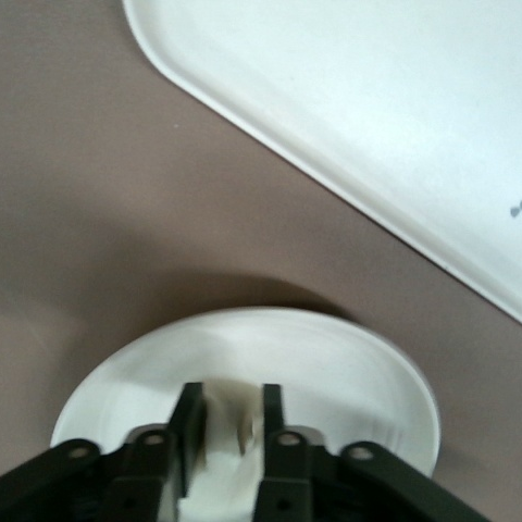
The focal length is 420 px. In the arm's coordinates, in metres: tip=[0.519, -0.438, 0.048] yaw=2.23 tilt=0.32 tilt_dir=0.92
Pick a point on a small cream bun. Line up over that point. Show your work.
Small cream bun: pixel (231, 433)
Spot straight below the gripper: (231, 425)
Gap right in the image ≈ 0.000 m
Gap up in the image ≈ 0.003 m
Image right, in the arm's axes = (cos(yaw), sin(yaw)) = (cos(2.23), sin(2.23)) = (-0.612, 0.790)
Image up, in the arm's axes = (-sin(yaw), cos(yaw)) = (-0.790, -0.612)
Move = gap right · image right + gap up · image up = 0.000 · (-0.612, 0.790) + 0.003 · (-0.790, -0.612) = (-0.002, -0.002) m
Goal = tip + move = (0.519, -0.438) + (-0.002, -0.002) = (0.517, -0.440) m
Length of the move = √((-0.002)² + (-0.002)²) = 0.003 m
Lined up to begin with (within 0.02 m)? 0.003 < 0.02, so yes
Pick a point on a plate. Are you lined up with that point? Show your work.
Plate: pixel (342, 359)
Spot straight below the gripper: (231, 425)
Gap right in the image ≈ 0.049 m
Gap up in the image ≈ 0.010 m
Image right, in the arm's axes = (cos(yaw), sin(yaw)) = (cos(2.23), sin(2.23)) = (-0.612, 0.790)
Image up, in the arm's axes = (-sin(yaw), cos(yaw)) = (-0.790, -0.612)
Move = gap right · image right + gap up · image up = 0.049 · (-0.612, 0.790) + 0.010 · (-0.790, -0.612) = (-0.038, 0.033) m
Goal = tip + move = (0.519, -0.438) + (-0.038, 0.033) = (0.481, -0.405) m
Length of the move = √((-0.038)² + 0.033²) = 0.050 m
Lined up (within 0.02 m)? 0.050 ≥ 0.02, so no
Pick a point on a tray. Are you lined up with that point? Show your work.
Tray: pixel (396, 120)
Spot straight below the gripper: (231, 425)
Gap right in the image ≈ 0.071 m
Gap up in the image ≈ 0.108 m
Image right, in the arm's axes = (cos(yaw), sin(yaw)) = (cos(2.23), sin(2.23)) = (-0.612, 0.790)
Image up, in the arm's axes = (-sin(yaw), cos(yaw)) = (-0.790, -0.612)
Move = gap right · image right + gap up · image up = 0.071 · (-0.612, 0.790) + 0.108 · (-0.790, -0.612) = (-0.129, -0.010) m
Goal = tip + move = (0.519, -0.438) + (-0.129, -0.010) = (0.390, -0.448) m
Length of the move = √((-0.129)² + (-0.010)²) = 0.129 m
Lined up (within 0.02 m)? 0.129 ≥ 0.02, so no
